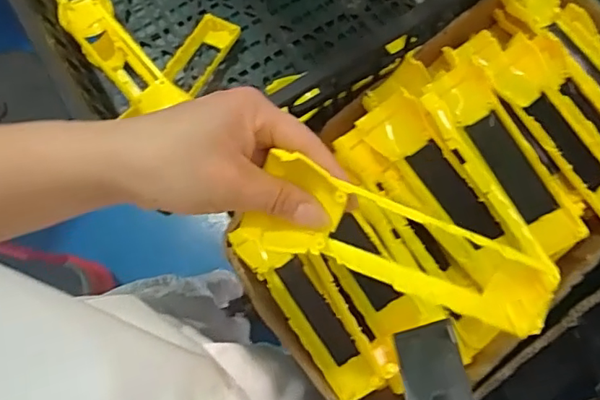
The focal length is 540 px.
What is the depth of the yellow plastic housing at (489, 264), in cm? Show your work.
Edge pixels: (245, 214), (547, 315)
Actual size ≈ 16.8 cm
Size in the image = √((547 - 245)² + (315 - 214)²) = 318 px
Distance = focal length × actual size / size in the image = 540 × 16.8 / 318 = 28.5 cm
